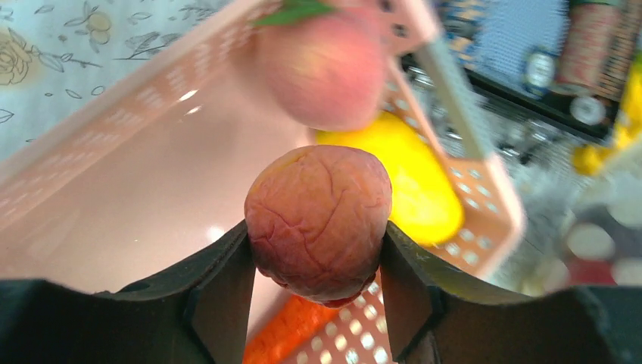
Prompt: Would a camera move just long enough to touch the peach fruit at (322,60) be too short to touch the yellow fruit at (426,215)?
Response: Yes.

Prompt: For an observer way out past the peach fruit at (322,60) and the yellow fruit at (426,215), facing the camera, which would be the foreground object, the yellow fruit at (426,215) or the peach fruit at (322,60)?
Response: The yellow fruit.

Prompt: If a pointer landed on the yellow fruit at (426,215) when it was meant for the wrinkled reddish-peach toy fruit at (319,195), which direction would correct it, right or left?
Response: Left.

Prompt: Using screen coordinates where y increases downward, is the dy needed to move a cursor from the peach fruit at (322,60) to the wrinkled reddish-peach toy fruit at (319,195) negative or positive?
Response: Positive.

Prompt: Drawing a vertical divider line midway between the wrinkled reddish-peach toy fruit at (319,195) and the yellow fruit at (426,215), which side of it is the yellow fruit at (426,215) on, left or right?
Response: Right.

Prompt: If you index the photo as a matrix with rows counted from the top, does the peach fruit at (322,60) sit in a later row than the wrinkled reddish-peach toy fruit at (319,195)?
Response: No.

